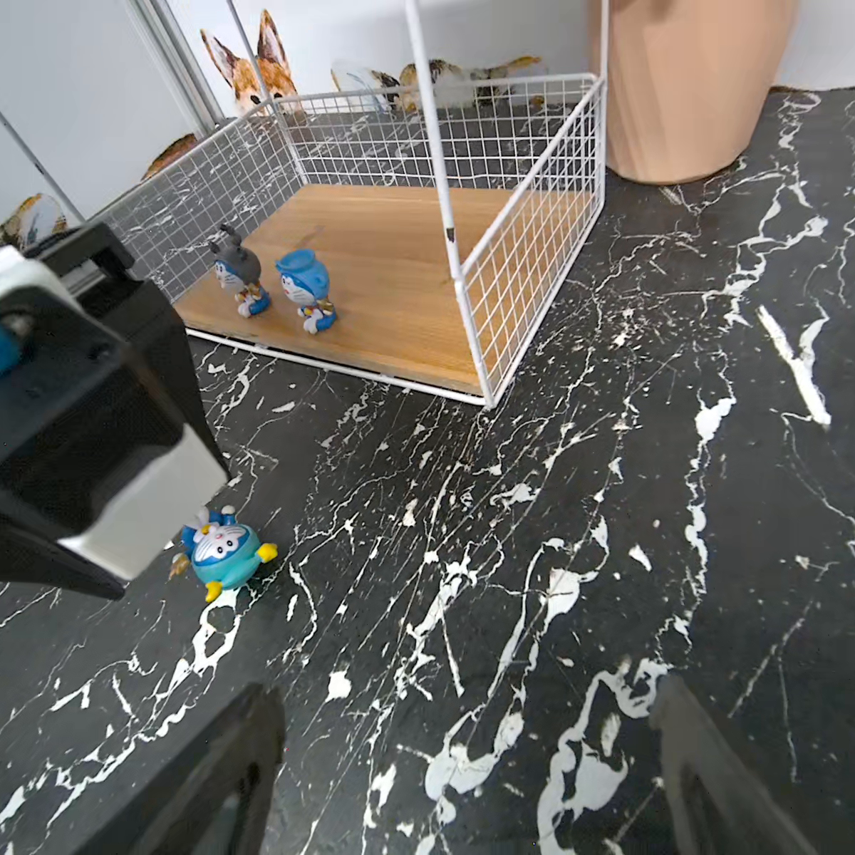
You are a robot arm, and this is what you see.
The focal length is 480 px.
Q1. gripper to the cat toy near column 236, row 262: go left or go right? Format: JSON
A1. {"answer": "left"}

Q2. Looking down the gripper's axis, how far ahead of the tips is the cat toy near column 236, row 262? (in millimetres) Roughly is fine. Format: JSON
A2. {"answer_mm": 273}

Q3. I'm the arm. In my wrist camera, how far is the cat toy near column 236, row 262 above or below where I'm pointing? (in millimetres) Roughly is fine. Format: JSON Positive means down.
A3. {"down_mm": -40}

